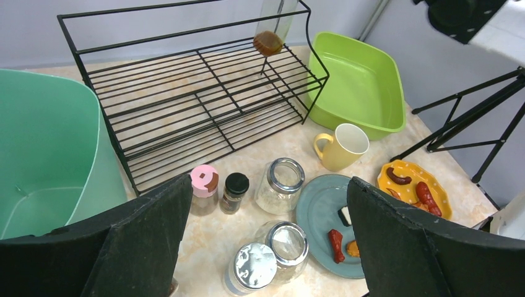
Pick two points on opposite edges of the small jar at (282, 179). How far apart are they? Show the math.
True size ≈ 11.3 cm
Endpoints: (271, 213), (290, 159)
Apparent size = √((290 − 271)² + (213 − 159)²) = 57 px
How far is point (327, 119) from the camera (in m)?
0.678
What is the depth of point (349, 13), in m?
0.930
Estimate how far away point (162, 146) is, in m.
0.569
